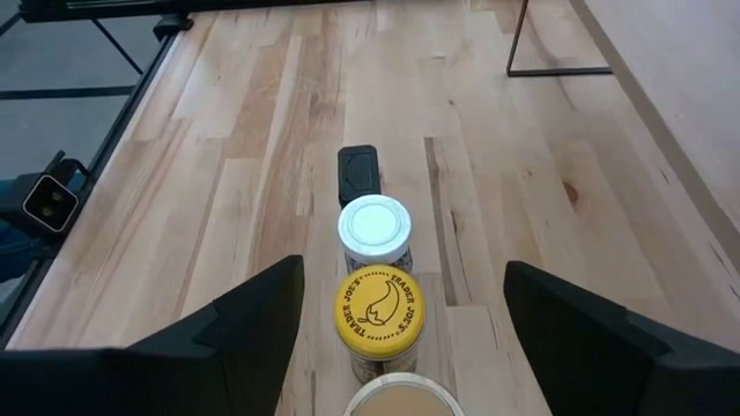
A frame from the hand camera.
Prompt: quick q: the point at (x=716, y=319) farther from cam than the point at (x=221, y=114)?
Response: no

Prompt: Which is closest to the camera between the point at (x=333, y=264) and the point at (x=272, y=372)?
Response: the point at (x=272, y=372)

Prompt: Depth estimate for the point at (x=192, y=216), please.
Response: about 37.4 centimeters

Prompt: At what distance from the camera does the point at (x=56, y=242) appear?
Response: about 36.0 centimeters

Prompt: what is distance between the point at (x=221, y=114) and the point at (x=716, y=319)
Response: about 52.9 centimeters

